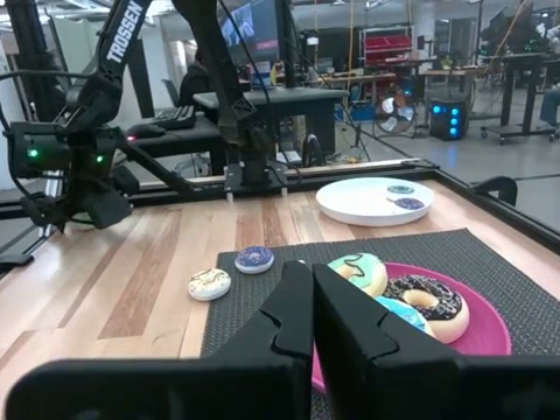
Distance from camera: which is greater, the point at (554, 128) or the point at (251, 270)?
A) the point at (554, 128)
B) the point at (251, 270)
-> A
If you stretched a string from the point at (455, 121) straight to the point at (443, 64), how long would it be?
A) 1.6 meters
B) 2.8 meters
C) 1.0 meters
D) 0.6 meters
-> D
For this image, is the camera closer to the point at (443, 64) or not, when compared with the point at (328, 330)?
A) No
B) Yes
-> A
camera to the point at (499, 96) distance pls
A) 20.2 meters
B) 6.6 meters
C) 11.5 meters
D) 3.8 meters
-> D
What's the depth to the point at (75, 293)?
A) 1.9 meters
B) 0.9 meters
C) 0.2 meters
D) 0.5 meters
-> D
Please tell me the depth of the point at (455, 121) as seen from the camera.
A) 1.9 meters
B) 3.8 meters
C) 1.0 meters
-> B
Distance of the point at (499, 96) relative to the point at (75, 293)?
A) 4.3 meters
B) 10.1 meters
C) 6.6 meters
-> A
